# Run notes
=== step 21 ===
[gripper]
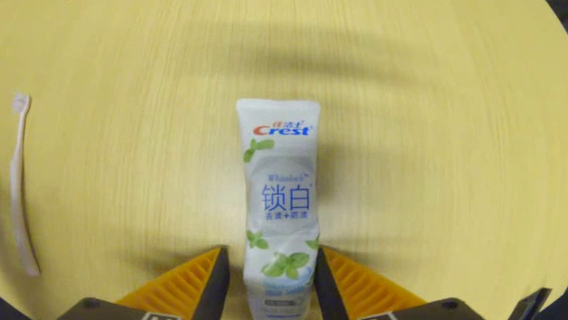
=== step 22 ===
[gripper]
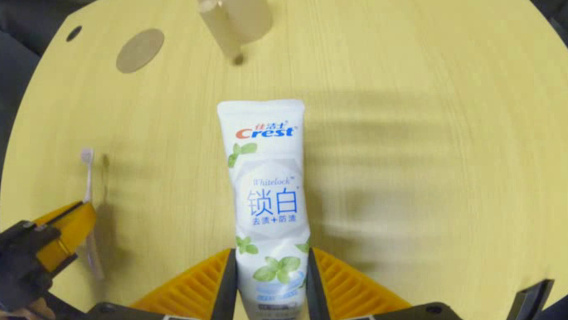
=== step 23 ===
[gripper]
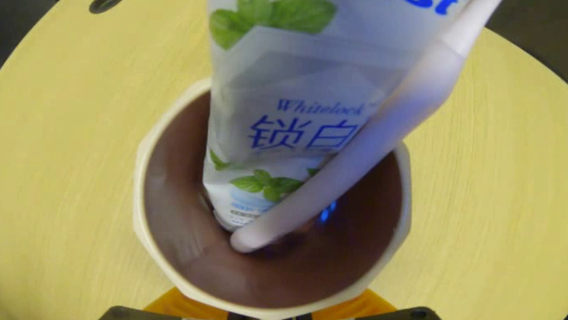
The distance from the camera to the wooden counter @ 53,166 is seven inches.
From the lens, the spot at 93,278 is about six inches away.
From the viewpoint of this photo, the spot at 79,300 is six inches away.
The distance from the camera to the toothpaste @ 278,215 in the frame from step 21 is five inches.
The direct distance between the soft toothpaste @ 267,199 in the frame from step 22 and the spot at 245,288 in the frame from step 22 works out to two inches.
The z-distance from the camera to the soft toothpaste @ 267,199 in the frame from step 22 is five inches.
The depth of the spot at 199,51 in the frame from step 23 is eight inches.
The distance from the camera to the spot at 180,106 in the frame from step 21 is six inches.
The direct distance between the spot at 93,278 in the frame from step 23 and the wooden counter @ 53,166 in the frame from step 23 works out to five inches.
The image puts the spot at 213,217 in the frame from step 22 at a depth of ten inches.
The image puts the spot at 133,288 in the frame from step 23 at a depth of six inches.
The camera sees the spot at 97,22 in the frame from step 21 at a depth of six inches.
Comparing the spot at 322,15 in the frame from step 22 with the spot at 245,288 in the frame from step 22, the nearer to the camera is the spot at 245,288 in the frame from step 22.
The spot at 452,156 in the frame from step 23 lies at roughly eight inches from the camera.
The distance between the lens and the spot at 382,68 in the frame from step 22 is ten inches.
